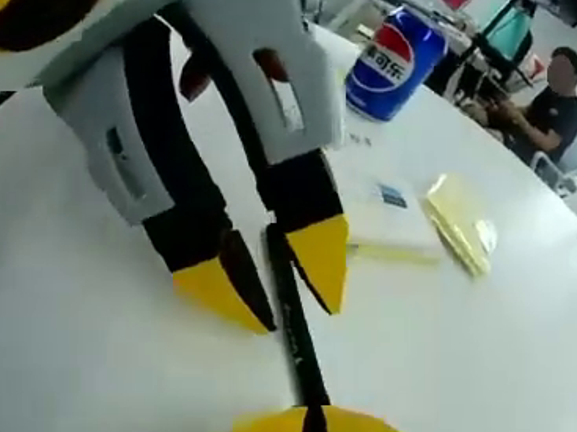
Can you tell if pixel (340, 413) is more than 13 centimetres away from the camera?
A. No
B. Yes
A
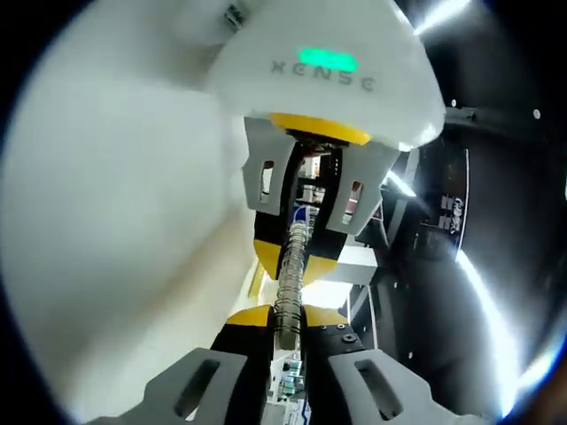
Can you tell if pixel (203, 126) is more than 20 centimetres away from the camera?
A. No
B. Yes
A
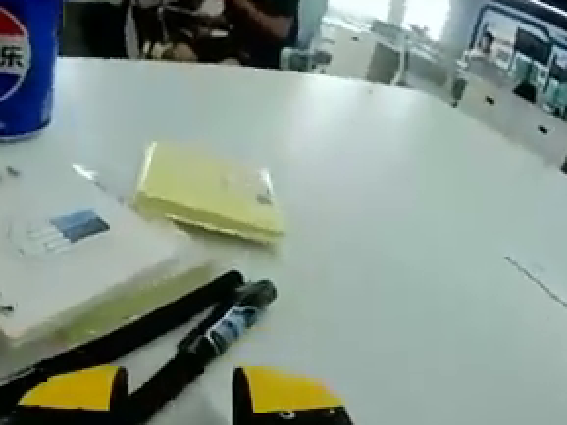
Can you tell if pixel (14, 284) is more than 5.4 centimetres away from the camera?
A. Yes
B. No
A
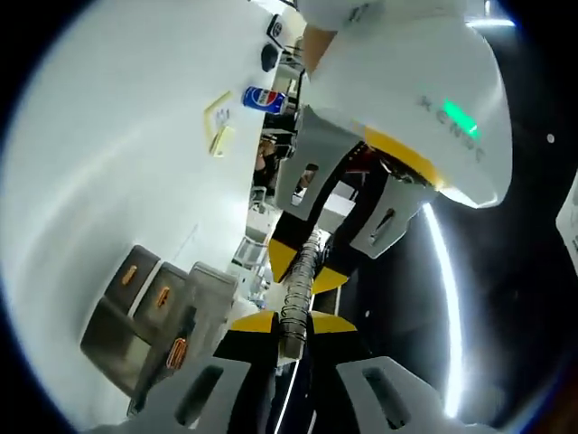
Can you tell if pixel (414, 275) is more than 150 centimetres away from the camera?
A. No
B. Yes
B
